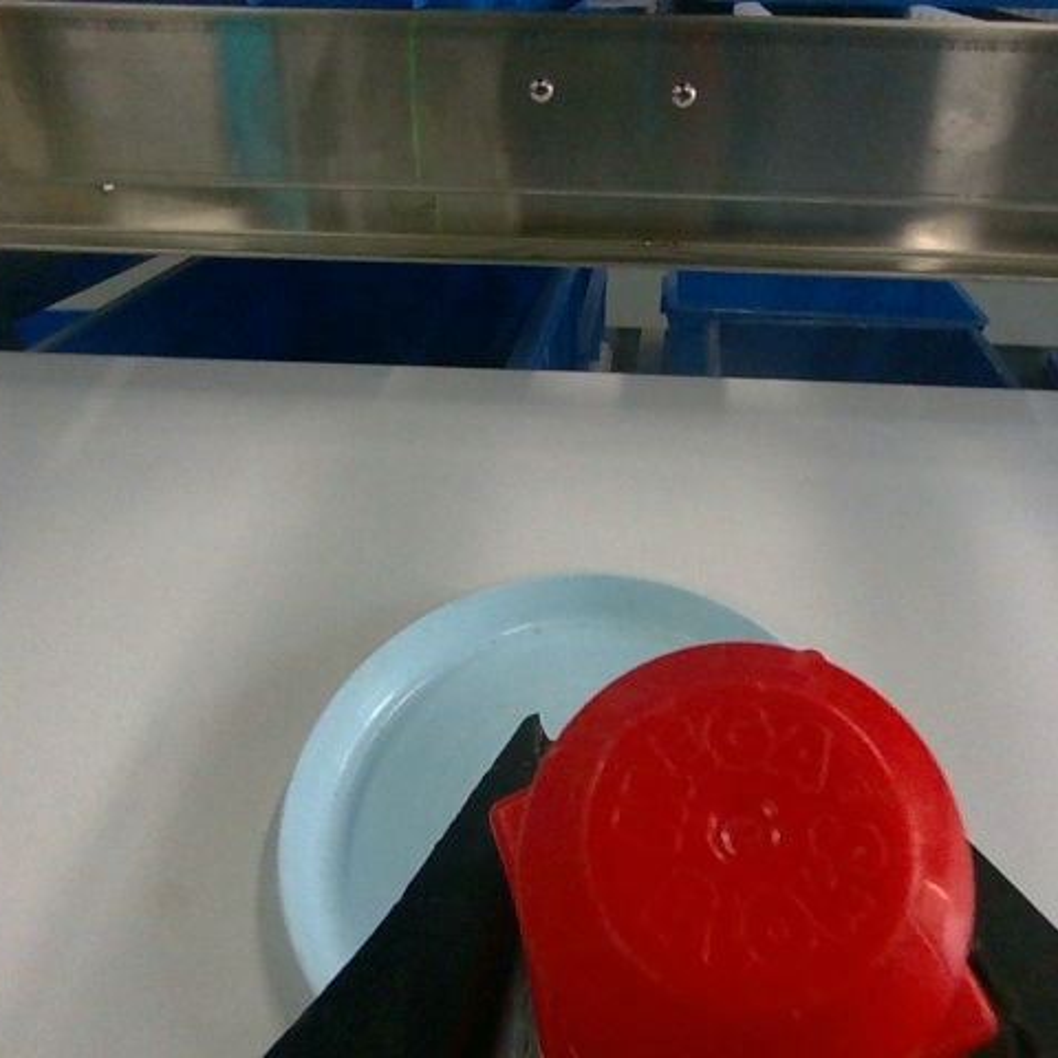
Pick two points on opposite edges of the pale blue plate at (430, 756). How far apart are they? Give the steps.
Actual span ≈ 16.6 cm
Edges: (275, 877), (655, 583)
Apparent span = √((655 − 275)² + (877 − 583)²) = 480 px
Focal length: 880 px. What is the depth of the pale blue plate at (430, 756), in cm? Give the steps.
Depth = focal length × actual span ÷ apparent span = 880 × 16.6 ÷ 480 = 30.4 cm
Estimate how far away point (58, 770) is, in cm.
29.9
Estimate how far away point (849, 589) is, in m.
0.368
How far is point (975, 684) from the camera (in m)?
0.334
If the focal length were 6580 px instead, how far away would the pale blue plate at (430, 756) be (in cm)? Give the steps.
Depth = focal length × actual span ÷ apparent span = 6580 × 16.6 ÷ 480 = 227.6 cm
